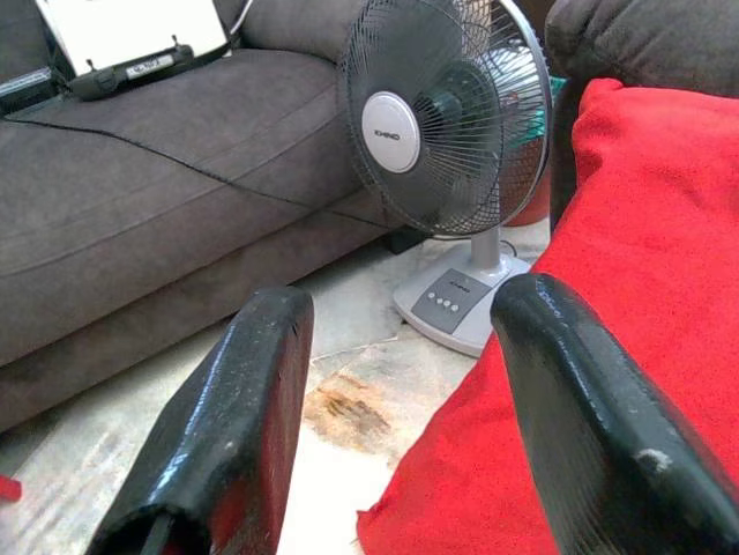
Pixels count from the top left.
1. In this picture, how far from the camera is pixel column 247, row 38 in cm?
The estimated depth of pixel column 247, row 38 from the camera is 101.0 cm.
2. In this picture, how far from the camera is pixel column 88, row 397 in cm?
The estimated depth of pixel column 88, row 397 from the camera is 84.5 cm.
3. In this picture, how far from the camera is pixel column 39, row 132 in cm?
The estimated depth of pixel column 39, row 132 from the camera is 67.2 cm.
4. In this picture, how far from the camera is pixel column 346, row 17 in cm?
The estimated depth of pixel column 346, row 17 from the camera is 71.1 cm.
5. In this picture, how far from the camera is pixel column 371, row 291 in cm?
The estimated depth of pixel column 371, row 291 from the camera is 94.6 cm.
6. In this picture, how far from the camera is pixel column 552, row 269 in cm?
The estimated depth of pixel column 552, row 269 from the camera is 34.8 cm.
